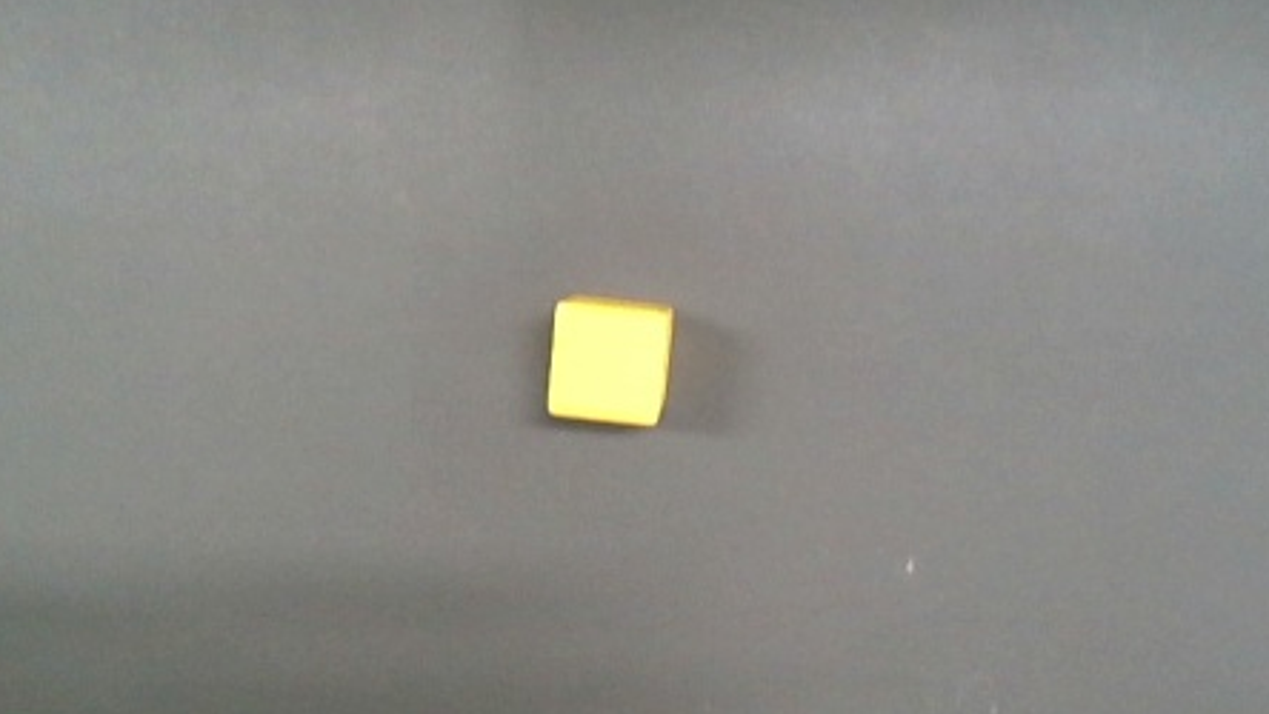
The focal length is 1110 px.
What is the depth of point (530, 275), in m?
0.541
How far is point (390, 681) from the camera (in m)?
0.578
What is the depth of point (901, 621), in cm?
55.9
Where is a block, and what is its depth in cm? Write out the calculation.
Pixel: (610, 344)
Edge pixels: (603, 420), (616, 301)
Size in pixels = √((616 - 603)² + (420 - 301)²) = 120 px
Real size ≈ 5.4 cm
Depth = focal length × real size / size in pixels = 1110 × 5.4 / 120 = 50.0 cm
